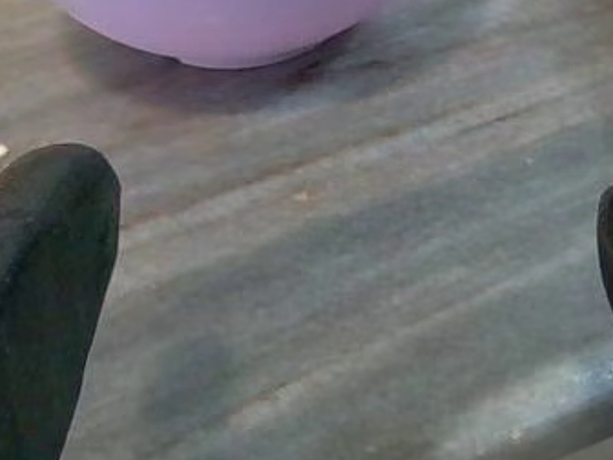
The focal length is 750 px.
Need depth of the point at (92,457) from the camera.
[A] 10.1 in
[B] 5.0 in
[B]
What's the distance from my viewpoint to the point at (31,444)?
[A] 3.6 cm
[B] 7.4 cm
[B]
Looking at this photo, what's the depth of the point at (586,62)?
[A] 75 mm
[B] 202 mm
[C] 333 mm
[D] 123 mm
[B]
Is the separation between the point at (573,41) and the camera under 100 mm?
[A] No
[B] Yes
[A]
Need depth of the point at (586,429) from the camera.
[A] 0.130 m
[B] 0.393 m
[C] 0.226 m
[A]
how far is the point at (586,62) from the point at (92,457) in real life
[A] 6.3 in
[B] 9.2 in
[A]
